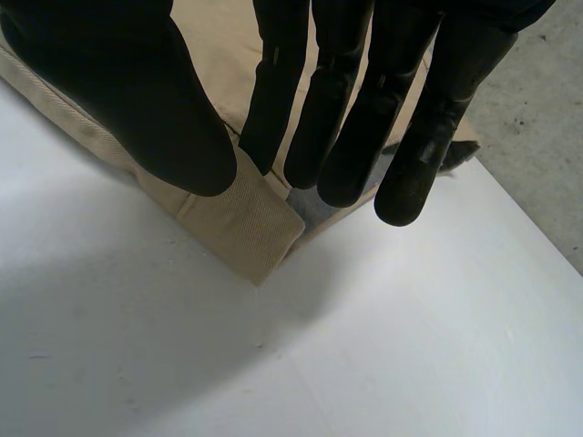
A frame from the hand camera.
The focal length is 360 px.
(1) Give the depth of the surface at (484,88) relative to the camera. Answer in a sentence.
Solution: Seen from the camera, the surface at (484,88) lies at a depth of 556 millimetres.
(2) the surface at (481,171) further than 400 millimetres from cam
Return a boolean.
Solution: True
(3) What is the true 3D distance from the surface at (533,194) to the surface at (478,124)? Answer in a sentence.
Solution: As the crow flies, the surface at (533,194) to the surface at (478,124) is 135 millimetres.
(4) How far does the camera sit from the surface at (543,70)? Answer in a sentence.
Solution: The z-distance from the camera to the surface at (543,70) is 506 millimetres.
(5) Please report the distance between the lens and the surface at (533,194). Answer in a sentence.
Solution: The surface at (533,194) appears at a camera distance of 533 millimetres.
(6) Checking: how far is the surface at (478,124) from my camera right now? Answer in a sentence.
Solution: Along the camera's viewing axis, the surface at (478,124) is 569 millimetres out.
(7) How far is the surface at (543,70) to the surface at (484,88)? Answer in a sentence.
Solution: The vector from the surface at (543,70) to the surface at (484,88) has a length of 76 millimetres.
